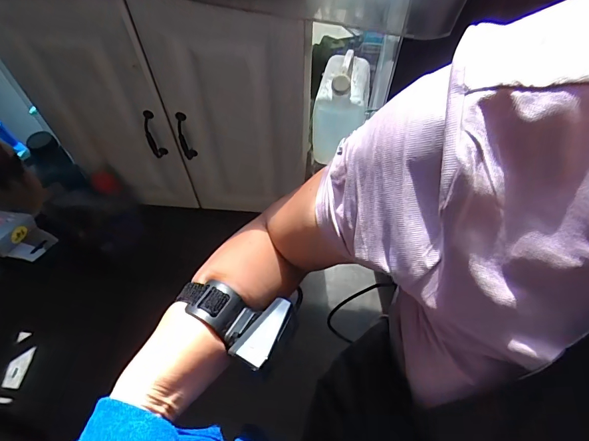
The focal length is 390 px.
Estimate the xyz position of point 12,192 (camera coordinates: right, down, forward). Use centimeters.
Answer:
(-42.5, -4.2, 58.2)

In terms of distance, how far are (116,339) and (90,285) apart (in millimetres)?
145

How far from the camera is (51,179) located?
0.81 metres

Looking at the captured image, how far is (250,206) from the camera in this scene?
905mm

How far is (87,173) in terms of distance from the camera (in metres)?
0.84

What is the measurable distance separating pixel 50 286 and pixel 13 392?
0.716 ft

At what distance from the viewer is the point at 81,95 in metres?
0.68

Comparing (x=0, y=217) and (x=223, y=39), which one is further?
(x=223, y=39)

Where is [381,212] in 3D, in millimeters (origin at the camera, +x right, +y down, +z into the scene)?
(51, -5, 226)

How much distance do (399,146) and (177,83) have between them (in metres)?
0.53

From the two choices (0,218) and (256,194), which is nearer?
(0,218)

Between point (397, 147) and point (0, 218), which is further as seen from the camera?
point (0, 218)

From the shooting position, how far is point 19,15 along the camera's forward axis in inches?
22.34

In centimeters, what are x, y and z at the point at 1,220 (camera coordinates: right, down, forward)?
(-34.8, 0.0, 45.8)

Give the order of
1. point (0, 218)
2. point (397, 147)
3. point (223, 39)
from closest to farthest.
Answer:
point (397, 147)
point (0, 218)
point (223, 39)

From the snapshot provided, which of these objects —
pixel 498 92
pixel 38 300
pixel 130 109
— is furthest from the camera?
pixel 38 300

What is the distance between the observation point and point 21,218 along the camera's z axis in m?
0.47

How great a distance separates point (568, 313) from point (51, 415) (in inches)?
38.35

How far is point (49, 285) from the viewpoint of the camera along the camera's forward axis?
0.85m

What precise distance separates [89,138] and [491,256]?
2.604 feet

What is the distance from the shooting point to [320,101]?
3.069ft

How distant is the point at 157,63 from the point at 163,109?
9.6 centimetres

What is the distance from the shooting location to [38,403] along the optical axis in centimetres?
80.8
